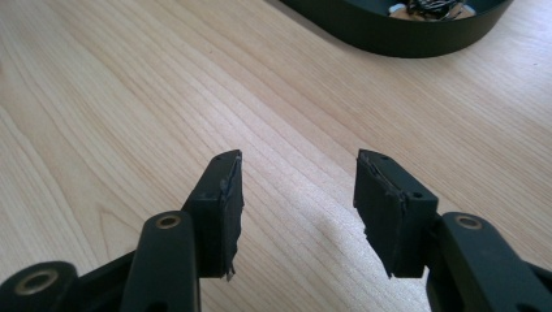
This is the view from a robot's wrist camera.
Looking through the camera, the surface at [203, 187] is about 3.0 inches away.
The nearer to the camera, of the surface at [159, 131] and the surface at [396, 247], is the surface at [396, 247].
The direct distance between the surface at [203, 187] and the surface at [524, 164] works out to 6.8 inches.
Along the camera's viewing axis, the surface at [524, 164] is 6.1 inches out.
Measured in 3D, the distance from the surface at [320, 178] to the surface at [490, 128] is 4.1 inches.
